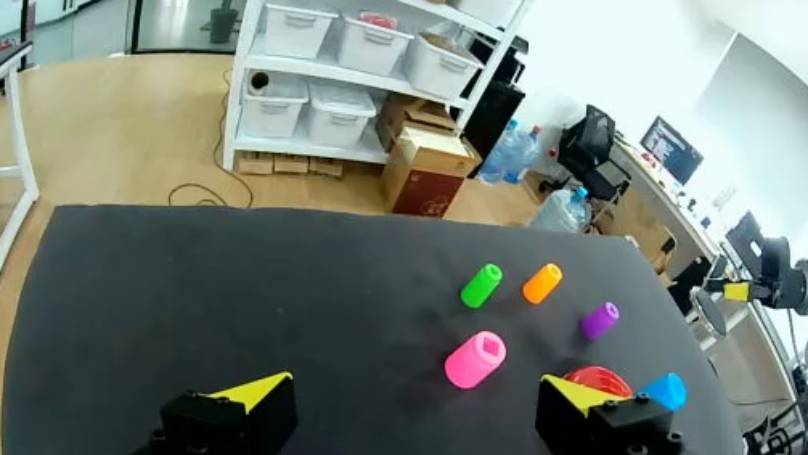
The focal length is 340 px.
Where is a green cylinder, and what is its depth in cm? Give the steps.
Location: (484, 282)
Edges: (466, 303), (498, 267)
Span in the image = sqrt((498 - 466)^2 + (303 - 267)^2) = 48 px
Real span: about 5.6 cm
Distance from the camera = focal length * real span / span in the image = 340 * 5.6 / 48 = 39.7 cm
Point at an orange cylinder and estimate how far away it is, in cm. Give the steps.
Location: (542, 283)
Edges: (527, 299), (557, 268)
Span in the image = sqrt((557 - 527)^2 + (299 - 268)^2) = 43 px
Real span: about 5.9 cm
Distance from the camera = focal length * real span / span in the image = 340 * 5.9 / 43 = 46.7 cm
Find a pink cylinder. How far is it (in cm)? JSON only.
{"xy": [481, 354], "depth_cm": 29.5}
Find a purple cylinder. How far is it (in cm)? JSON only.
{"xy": [603, 319], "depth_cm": 44.3}
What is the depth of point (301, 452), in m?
0.21
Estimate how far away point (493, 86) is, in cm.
181.2
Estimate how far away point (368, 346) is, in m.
0.30
